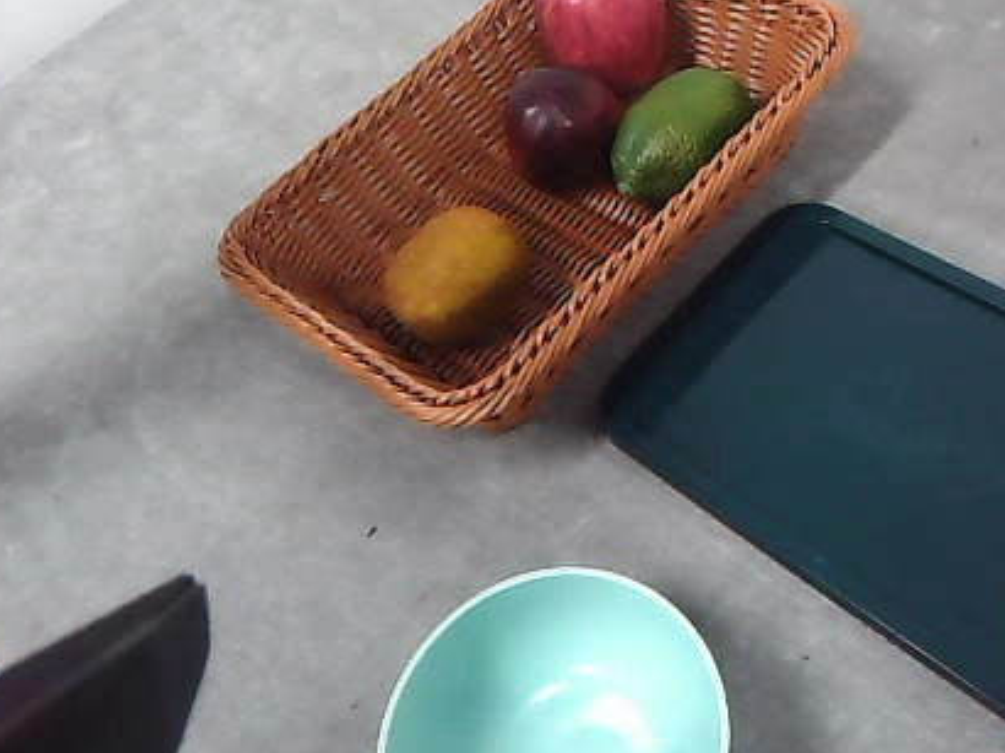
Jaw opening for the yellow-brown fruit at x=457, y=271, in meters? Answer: 0.061 meters.
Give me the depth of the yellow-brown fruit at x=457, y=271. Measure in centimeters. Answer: 50.4 centimeters.
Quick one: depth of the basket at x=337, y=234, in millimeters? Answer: 574 millimeters.
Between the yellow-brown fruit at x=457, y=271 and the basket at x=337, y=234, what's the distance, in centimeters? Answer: 10.3 centimeters.
